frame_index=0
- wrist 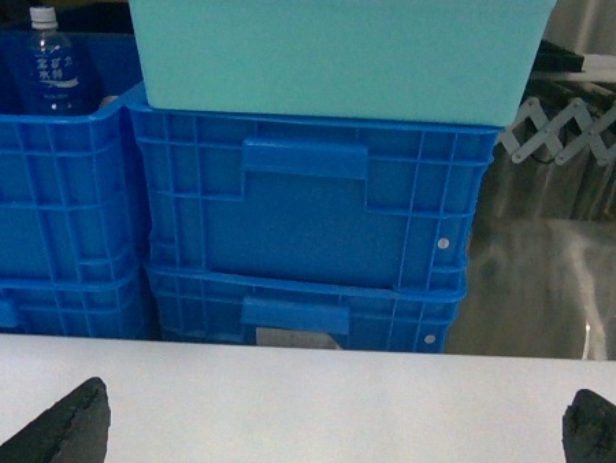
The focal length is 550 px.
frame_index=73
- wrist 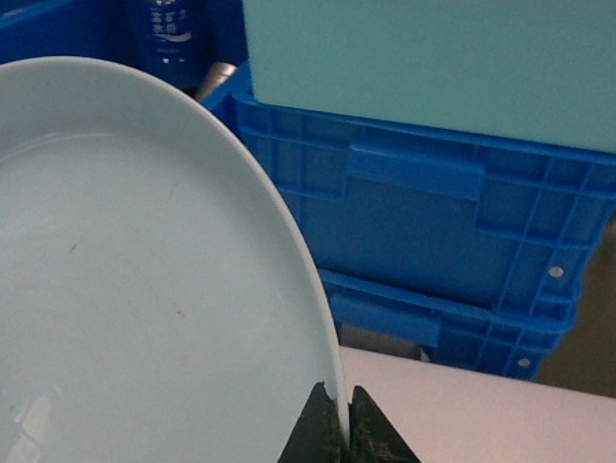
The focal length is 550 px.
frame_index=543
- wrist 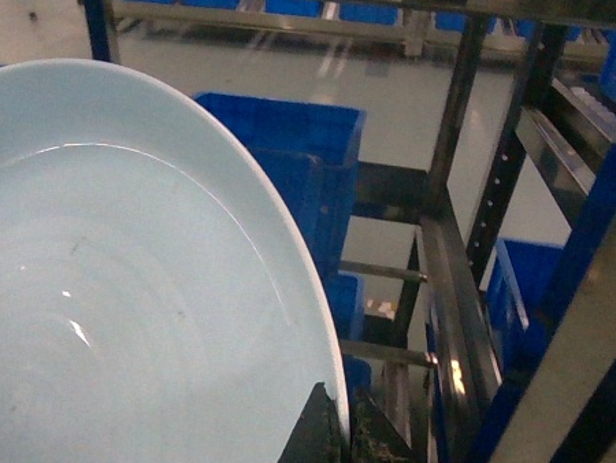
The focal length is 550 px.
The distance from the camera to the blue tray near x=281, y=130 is 1076 millimetres.
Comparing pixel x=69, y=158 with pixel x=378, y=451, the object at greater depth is pixel x=69, y=158.
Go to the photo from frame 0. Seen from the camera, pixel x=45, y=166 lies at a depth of 446 millimetres.
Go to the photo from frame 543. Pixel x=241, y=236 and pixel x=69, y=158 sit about 58 millimetres from each other.
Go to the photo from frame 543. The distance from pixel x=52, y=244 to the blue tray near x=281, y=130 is 955 millimetres.
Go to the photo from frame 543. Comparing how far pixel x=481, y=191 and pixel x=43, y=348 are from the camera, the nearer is pixel x=43, y=348.
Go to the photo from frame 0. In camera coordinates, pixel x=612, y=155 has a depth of 1406 millimetres.
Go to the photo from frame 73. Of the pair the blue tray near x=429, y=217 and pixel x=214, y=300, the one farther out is the blue tray near x=429, y=217.
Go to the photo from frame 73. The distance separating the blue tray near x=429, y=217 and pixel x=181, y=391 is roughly 365 millimetres.
